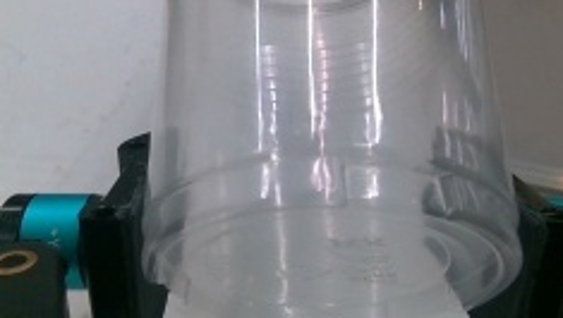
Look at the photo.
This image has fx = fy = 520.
The spot at <53, 15> is farther from the camera than the spot at <247, 72> by 338 millimeters.
The real-world distance between the spot at <307, 161> and the spot at <406, 80> is approximately 20 millimeters.
From where the picture was taken, the spot at <504, 316> is about 89 millimeters away.
The spot at <406, 80> is at a depth of 80 millimeters.
The camera is separated from the spot at <384, 51> by 80 millimeters.
